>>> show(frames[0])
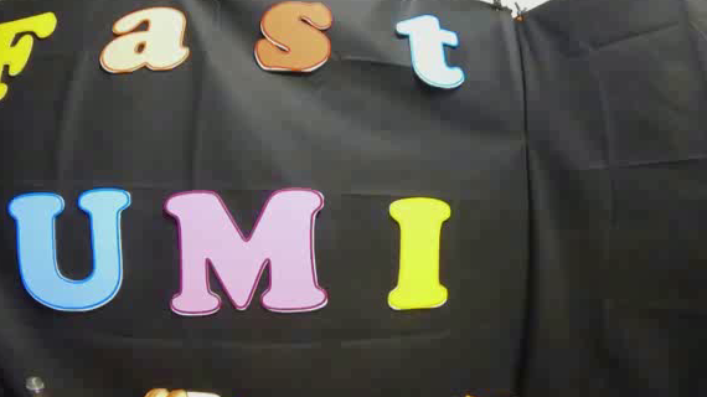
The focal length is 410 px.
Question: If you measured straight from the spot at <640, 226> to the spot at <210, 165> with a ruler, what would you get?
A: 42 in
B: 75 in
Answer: A

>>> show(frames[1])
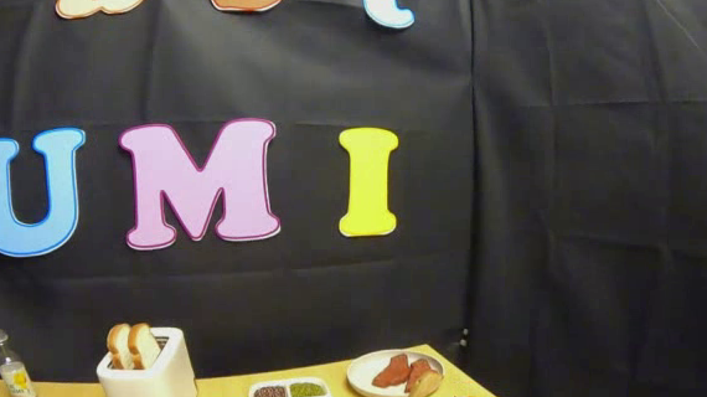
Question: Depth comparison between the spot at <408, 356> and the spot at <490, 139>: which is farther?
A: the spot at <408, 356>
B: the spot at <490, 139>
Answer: B

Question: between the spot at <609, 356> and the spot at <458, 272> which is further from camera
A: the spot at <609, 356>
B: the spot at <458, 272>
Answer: B

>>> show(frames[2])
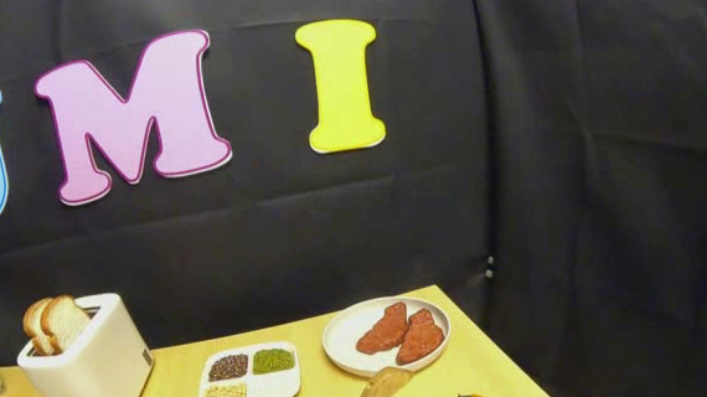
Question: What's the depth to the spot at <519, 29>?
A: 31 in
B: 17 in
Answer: A

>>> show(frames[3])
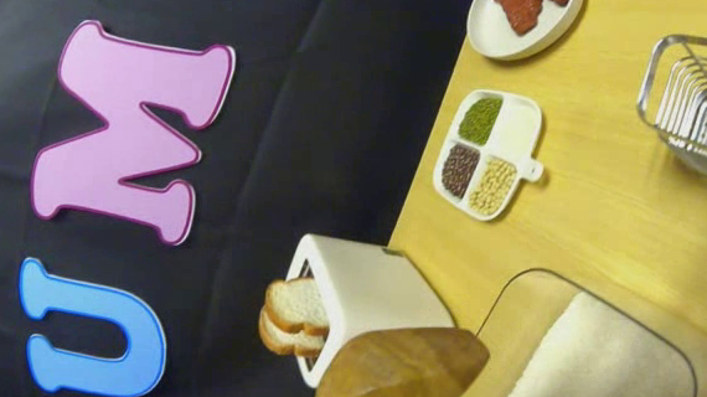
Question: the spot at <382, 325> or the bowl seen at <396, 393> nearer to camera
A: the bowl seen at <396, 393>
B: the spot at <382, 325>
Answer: A

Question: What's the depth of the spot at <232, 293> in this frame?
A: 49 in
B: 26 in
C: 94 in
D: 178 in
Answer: B

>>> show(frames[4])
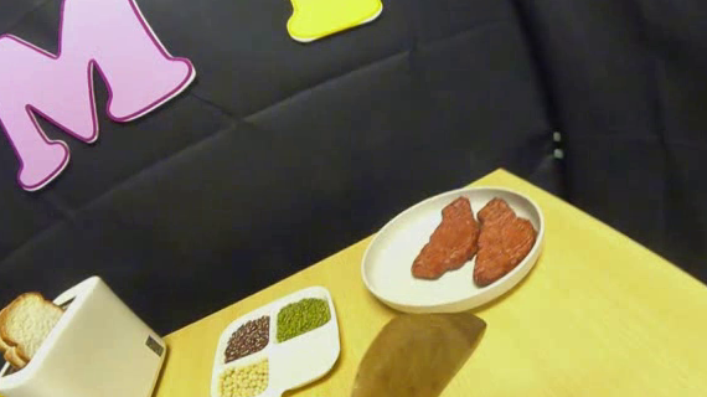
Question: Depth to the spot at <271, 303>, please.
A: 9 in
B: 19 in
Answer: B

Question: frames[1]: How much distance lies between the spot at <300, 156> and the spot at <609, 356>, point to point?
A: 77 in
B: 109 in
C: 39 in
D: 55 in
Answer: C

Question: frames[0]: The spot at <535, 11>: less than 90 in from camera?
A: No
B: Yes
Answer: B

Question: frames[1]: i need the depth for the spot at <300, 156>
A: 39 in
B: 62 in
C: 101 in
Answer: A

